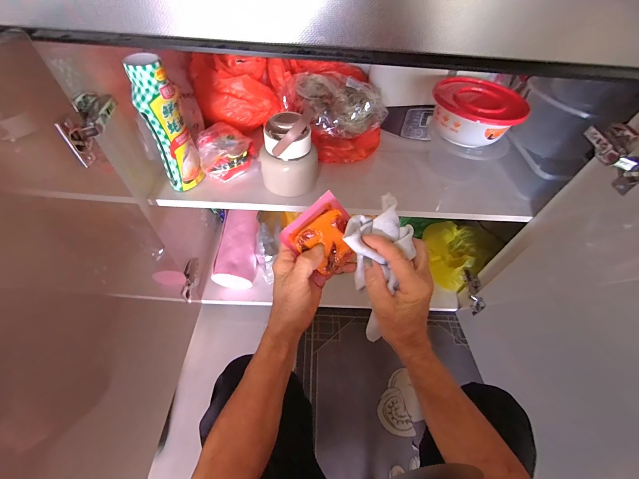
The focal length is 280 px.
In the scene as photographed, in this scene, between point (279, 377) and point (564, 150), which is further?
point (564, 150)

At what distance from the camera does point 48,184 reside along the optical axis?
1.844ft

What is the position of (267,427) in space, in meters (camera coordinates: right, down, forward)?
(-0.057, 0.207, 0.306)

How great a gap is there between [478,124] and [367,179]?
26.3 cm

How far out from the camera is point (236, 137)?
590 mm

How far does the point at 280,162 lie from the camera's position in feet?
1.713

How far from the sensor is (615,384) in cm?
78.4

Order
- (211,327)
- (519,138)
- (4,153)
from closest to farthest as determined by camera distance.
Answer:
(4,153) < (519,138) < (211,327)

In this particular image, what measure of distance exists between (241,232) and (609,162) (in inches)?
30.99

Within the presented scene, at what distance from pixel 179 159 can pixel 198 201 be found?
8.4cm

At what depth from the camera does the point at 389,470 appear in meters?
0.654

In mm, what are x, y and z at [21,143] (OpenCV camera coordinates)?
(-564, -182, 528)

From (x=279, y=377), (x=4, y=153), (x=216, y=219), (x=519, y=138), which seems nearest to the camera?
(x=279, y=377)

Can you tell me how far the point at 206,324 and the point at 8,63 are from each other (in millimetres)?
679

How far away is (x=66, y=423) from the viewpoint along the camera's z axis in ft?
2.499

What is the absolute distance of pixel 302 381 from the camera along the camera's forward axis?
2.472 feet

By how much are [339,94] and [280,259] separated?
0.408 meters

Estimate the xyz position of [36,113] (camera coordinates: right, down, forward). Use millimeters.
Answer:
(-539, -240, 530)

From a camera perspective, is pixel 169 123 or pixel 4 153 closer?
pixel 169 123

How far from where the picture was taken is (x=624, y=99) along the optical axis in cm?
42.9

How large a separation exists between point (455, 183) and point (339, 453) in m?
0.697

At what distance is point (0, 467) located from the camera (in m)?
0.596

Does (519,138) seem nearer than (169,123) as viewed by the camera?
No
